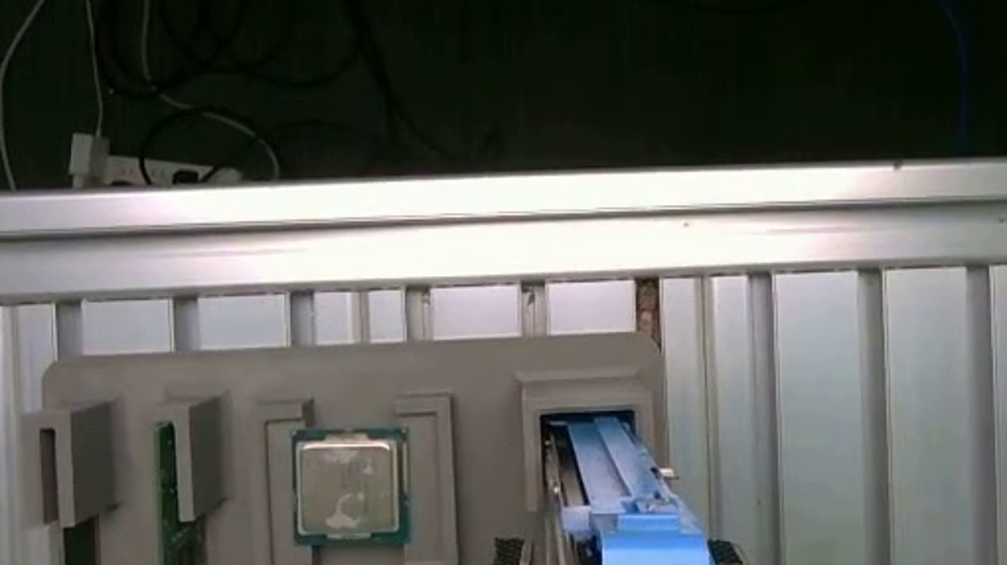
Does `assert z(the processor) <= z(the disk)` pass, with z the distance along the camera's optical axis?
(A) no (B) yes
(A) no
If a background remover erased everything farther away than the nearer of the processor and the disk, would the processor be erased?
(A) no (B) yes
(B) yes
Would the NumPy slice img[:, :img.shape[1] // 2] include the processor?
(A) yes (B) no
(A) yes
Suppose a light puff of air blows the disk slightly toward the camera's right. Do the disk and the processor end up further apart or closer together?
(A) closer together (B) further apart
(B) further apart
